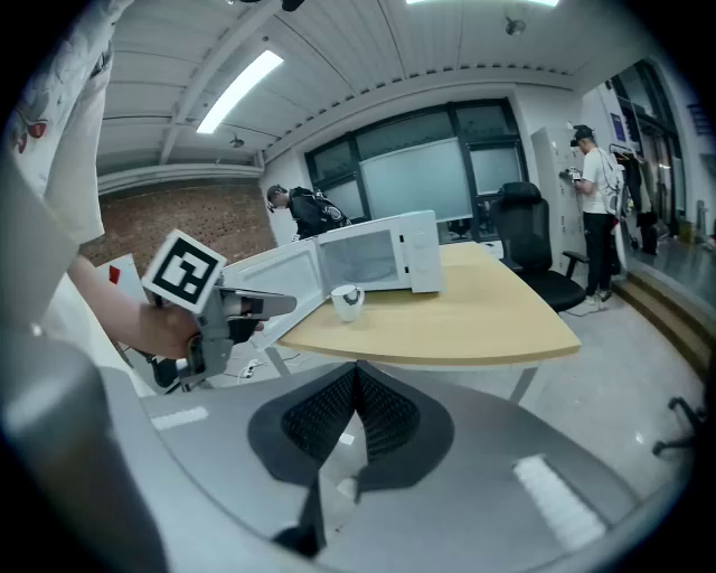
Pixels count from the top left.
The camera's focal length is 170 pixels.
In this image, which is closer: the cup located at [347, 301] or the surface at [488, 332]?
The surface at [488, 332] is the nearer one.
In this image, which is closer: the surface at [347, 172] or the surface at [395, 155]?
The surface at [395, 155] is the nearer one.
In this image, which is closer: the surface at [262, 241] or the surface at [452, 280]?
The surface at [452, 280] is the nearer one.
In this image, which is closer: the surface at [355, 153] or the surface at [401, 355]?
The surface at [401, 355] is the nearer one.
